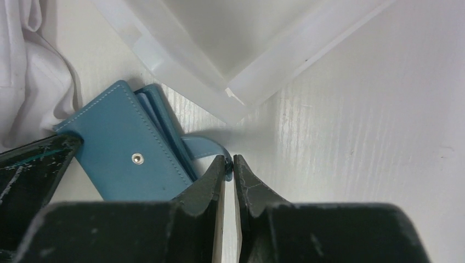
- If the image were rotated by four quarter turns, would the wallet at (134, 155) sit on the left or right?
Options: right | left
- left
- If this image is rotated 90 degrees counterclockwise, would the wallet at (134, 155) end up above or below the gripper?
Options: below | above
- below
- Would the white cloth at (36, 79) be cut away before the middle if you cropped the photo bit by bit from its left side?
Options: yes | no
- yes
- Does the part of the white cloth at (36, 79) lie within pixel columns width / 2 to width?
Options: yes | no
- no
